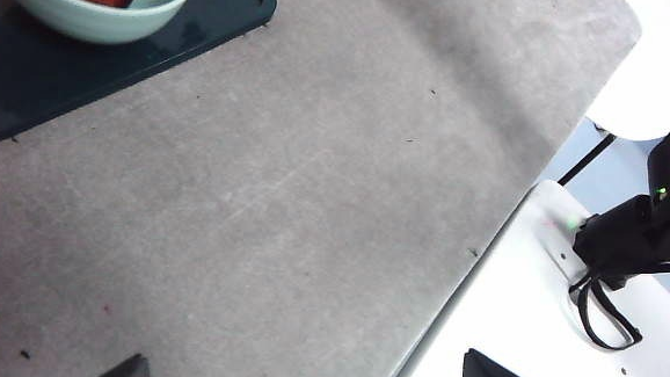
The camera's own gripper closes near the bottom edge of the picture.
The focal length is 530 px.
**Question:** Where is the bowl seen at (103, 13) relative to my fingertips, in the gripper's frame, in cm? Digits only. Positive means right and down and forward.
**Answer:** -11.3, -8.6, 21.1

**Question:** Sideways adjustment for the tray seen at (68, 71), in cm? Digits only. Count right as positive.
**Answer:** -14.8

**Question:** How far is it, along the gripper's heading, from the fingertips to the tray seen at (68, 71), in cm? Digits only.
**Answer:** 23.7

